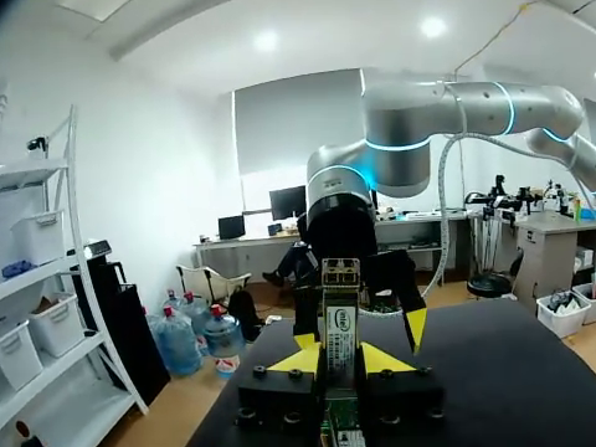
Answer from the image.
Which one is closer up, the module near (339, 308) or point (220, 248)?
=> module near (339, 308)
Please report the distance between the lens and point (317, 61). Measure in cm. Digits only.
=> 253.5
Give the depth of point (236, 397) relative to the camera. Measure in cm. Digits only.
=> 38.4
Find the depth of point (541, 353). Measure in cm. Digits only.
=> 28.1
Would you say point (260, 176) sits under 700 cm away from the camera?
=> Yes.
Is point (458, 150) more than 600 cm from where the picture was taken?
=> No.
